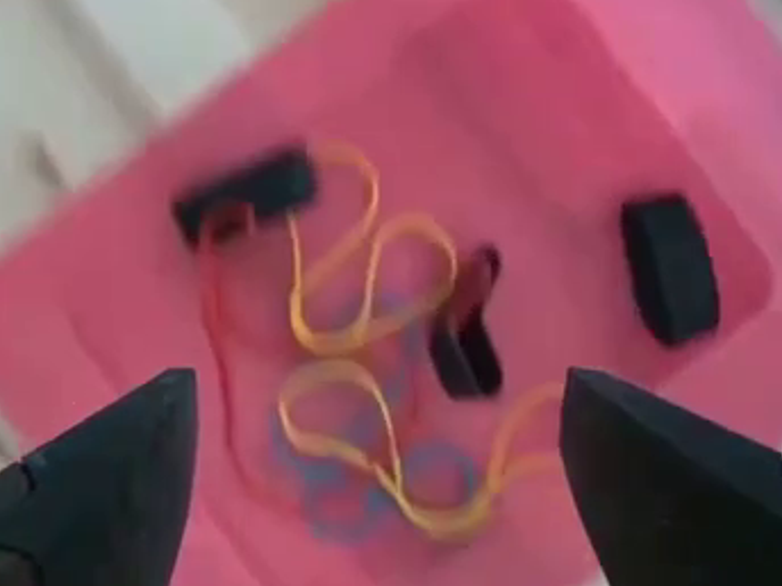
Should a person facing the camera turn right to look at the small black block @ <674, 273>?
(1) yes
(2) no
2
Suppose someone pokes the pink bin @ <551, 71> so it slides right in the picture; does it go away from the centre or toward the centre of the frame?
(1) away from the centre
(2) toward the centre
1
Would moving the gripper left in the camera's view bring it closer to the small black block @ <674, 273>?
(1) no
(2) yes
1
